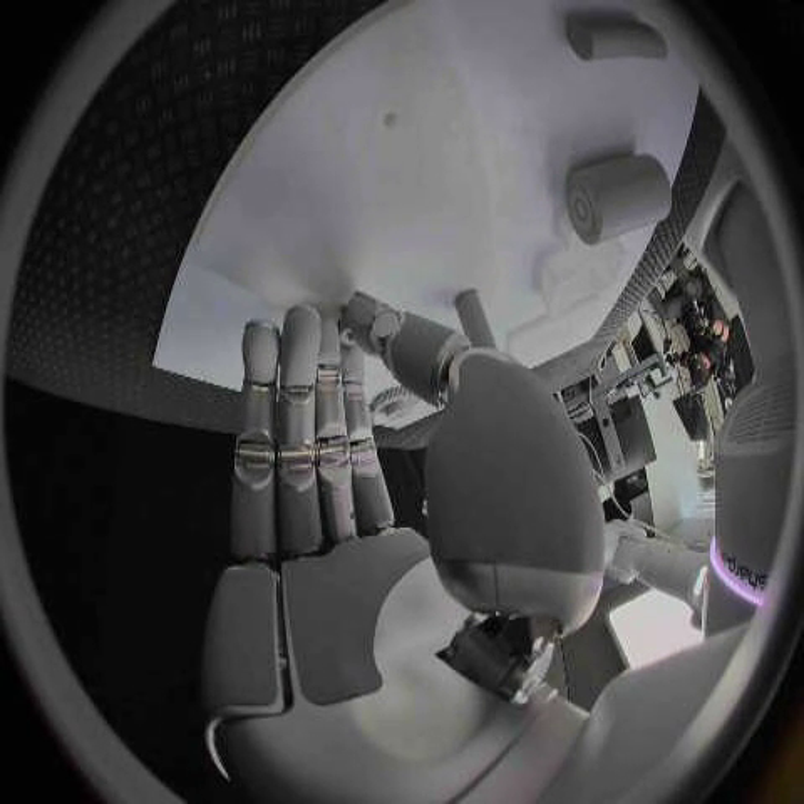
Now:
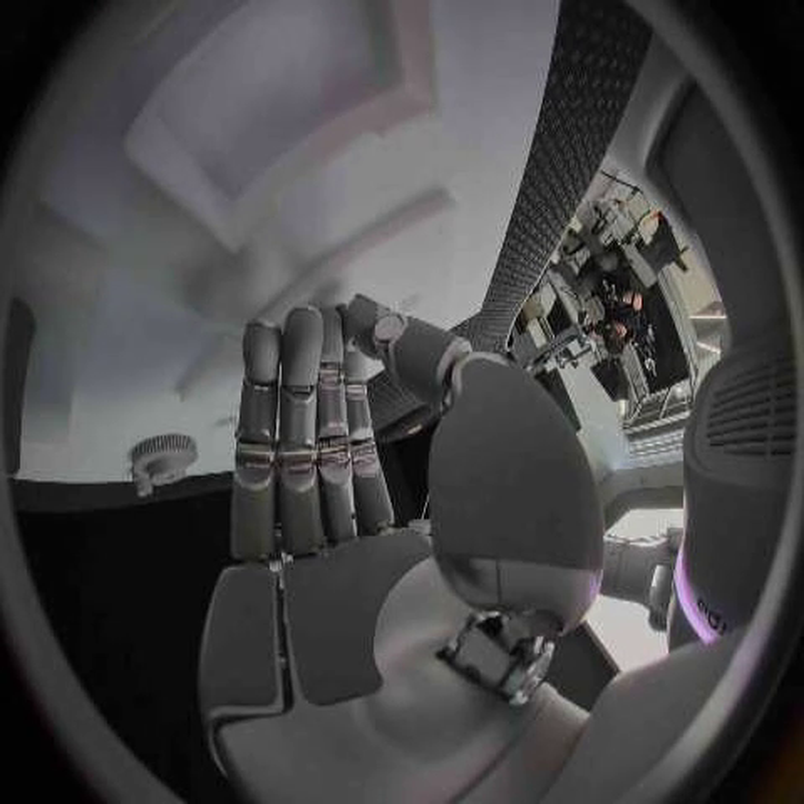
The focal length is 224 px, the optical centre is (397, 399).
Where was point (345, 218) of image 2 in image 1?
[562, 303]
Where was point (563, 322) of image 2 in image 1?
[647, 349]
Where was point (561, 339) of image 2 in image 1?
[645, 366]
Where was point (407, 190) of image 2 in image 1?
[584, 294]
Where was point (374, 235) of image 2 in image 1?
[568, 310]
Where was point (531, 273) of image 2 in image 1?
[623, 318]
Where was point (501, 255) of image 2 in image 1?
[608, 312]
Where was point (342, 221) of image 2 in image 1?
[561, 304]
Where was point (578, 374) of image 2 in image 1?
[659, 405]
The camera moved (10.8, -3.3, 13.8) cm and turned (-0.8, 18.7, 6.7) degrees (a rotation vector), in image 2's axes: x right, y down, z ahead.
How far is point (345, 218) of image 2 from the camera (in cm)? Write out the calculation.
In image 1: (562, 303)
Lens distortion: too large to triangulate
Depth by eye ≈ 7.9 cm
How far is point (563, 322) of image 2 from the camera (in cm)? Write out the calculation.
In image 1: (647, 349)
Lens distortion: too large to triangulate
Depth by eye ≈ 107.9 cm
